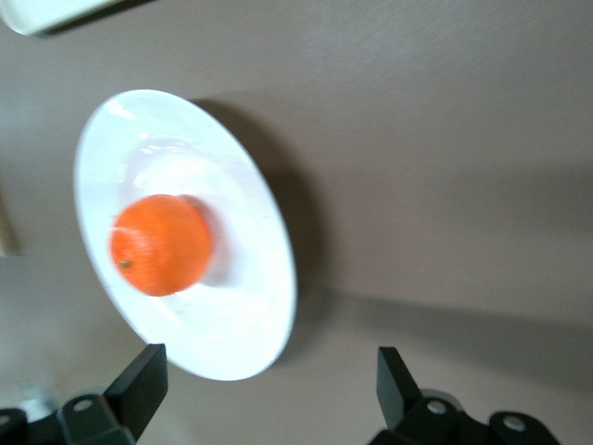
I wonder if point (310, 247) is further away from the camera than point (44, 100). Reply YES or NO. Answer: NO
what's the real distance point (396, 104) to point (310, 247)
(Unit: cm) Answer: Around 10.5 centimeters, point to point.
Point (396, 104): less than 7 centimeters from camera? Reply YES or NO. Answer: NO
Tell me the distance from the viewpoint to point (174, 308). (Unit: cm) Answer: Point (174, 308) sits about 32.6 centimeters away.
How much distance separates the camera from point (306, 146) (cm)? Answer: 21.9 centimeters, roughly.
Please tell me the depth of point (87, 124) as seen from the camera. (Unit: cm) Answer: Close to 33.1 centimeters.
